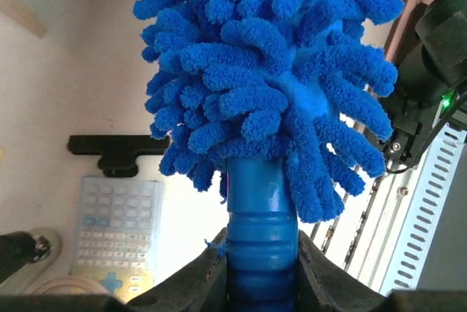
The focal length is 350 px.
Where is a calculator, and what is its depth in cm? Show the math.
Position in the image: (117, 232)
Edges: (76, 235), (156, 243)
Size in the image = sqrt((156 - 76)**2 + (243 - 235)**2) = 80 px
True size ~ 7.6 cm
Distance = focal length * true size / size in the image = 350 * 7.6 / 80 = 33.2 cm
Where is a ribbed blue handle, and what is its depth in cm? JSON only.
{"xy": [263, 221], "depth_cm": 11.0}
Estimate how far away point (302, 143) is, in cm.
10.2
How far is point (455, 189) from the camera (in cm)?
40.7
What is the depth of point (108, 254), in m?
0.329
